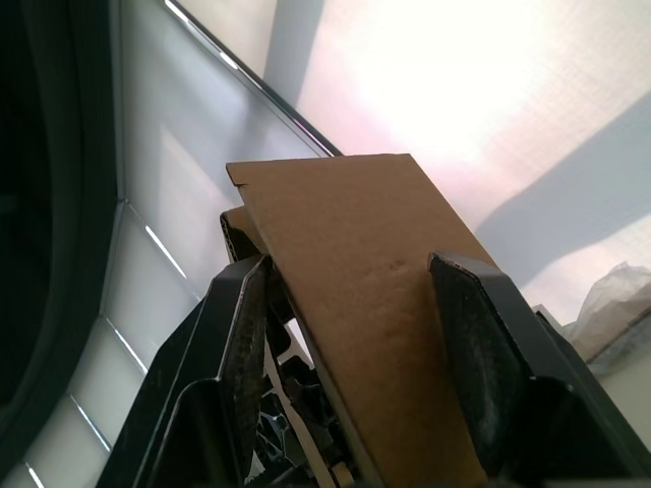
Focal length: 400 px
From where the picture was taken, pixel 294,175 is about one hundred eighteen millimetres away.
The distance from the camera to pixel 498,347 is sixty-six millimetres.
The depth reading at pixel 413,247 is one hundred fifteen millimetres.
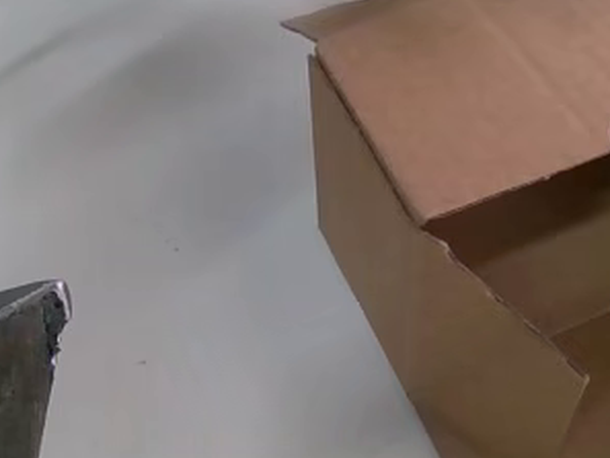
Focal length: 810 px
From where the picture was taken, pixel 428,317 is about one hundred eighty-three millimetres away.
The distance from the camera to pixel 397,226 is one hundred seventy-nine millimetres.
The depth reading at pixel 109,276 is two hundred sixty-one millimetres.
